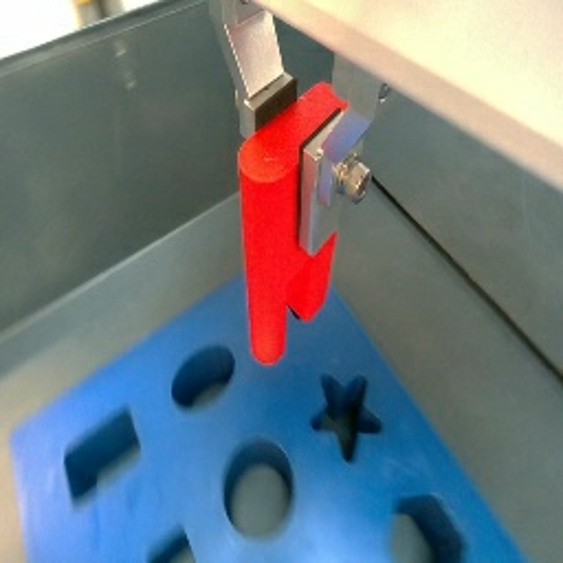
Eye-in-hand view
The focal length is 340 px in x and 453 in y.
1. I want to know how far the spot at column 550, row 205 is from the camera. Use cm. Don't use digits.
Twenty-eight centimetres.
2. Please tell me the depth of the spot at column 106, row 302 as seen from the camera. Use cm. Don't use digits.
Thirty-two centimetres.
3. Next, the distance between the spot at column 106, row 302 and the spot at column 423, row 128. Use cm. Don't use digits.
Thirty-four centimetres.
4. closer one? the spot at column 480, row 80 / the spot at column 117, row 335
The spot at column 480, row 80.
